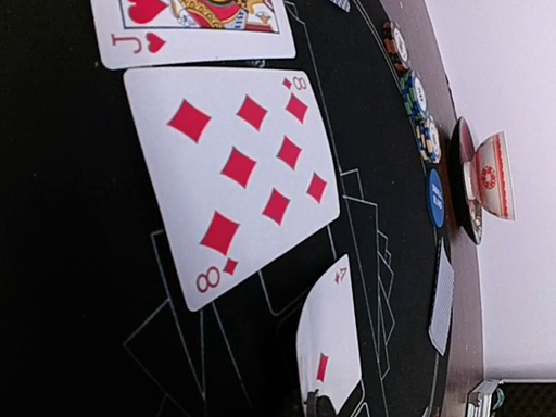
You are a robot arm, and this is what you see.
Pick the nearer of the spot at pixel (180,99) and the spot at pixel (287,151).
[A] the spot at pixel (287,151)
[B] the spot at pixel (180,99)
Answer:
[B] the spot at pixel (180,99)
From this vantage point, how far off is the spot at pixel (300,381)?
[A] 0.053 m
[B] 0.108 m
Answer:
[B] 0.108 m
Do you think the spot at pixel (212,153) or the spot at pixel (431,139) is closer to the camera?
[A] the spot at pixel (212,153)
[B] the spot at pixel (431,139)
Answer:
[A] the spot at pixel (212,153)
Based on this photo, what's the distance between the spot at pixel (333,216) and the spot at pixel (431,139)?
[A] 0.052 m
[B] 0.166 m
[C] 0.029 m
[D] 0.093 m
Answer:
[B] 0.166 m
